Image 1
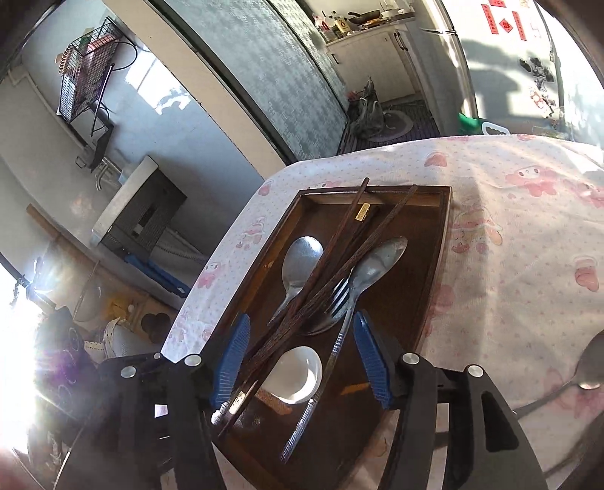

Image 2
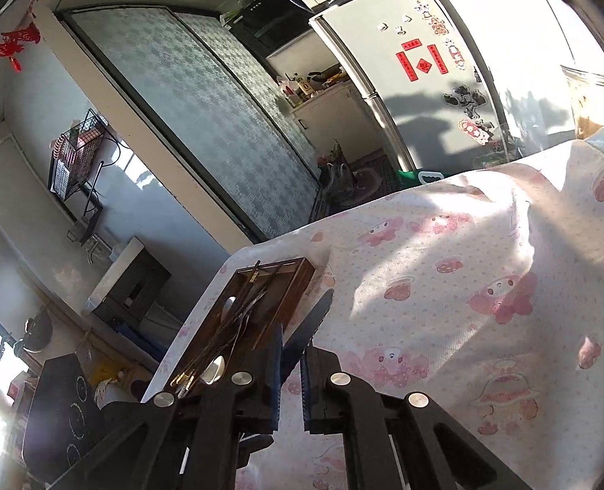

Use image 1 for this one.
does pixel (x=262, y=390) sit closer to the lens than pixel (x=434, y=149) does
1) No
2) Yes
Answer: 2)
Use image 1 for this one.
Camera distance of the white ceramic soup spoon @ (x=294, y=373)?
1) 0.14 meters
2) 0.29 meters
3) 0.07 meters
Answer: 1)
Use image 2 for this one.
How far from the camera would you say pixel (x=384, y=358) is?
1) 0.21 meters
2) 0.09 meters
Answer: 1)
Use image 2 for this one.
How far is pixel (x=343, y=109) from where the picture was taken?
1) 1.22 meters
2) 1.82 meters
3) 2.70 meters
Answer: 2)
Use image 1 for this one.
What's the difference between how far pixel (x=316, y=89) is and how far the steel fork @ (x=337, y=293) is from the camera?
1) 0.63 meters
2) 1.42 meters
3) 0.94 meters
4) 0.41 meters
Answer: 3)
